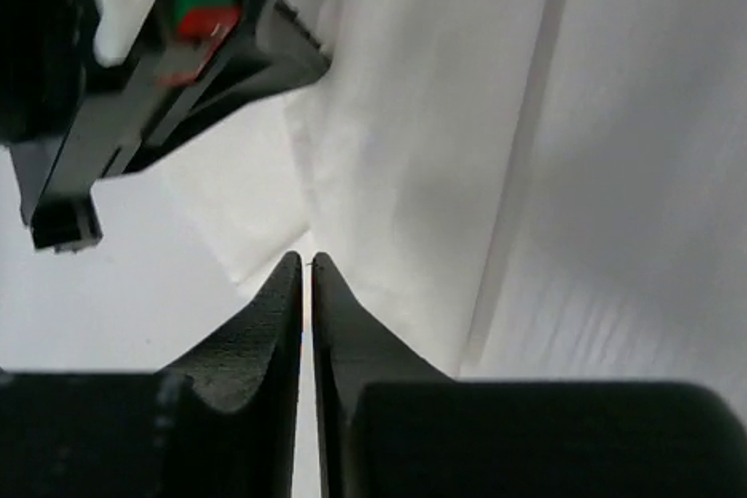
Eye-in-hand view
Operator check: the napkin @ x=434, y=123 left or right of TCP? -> right
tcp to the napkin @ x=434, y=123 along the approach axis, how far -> 2.1 in
